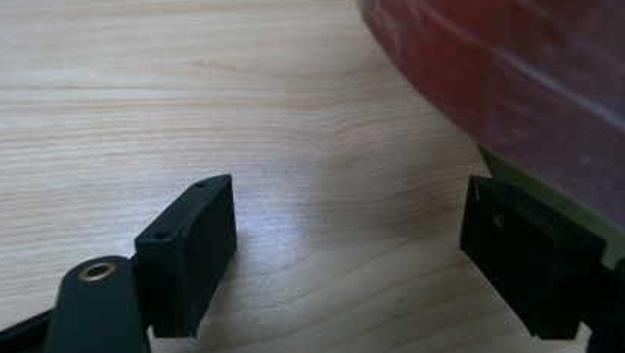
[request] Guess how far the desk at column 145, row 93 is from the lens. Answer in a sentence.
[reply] From the look of it, the desk at column 145, row 93 is 0.137 meters from the camera.
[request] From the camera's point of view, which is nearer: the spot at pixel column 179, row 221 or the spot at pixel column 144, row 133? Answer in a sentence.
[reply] Looking at the spot at pixel column 179, row 221 and the spot at pixel column 144, row 133, what sits nearer the lens is the spot at pixel column 179, row 221.
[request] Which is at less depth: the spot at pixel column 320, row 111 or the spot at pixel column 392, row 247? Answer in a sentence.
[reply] The spot at pixel column 320, row 111 and the spot at pixel column 392, row 247 differ in depth, and the closer of them is the spot at pixel column 392, row 247.
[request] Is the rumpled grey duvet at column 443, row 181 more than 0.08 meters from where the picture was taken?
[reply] No rumpled grey duvet in view, so I can't say.
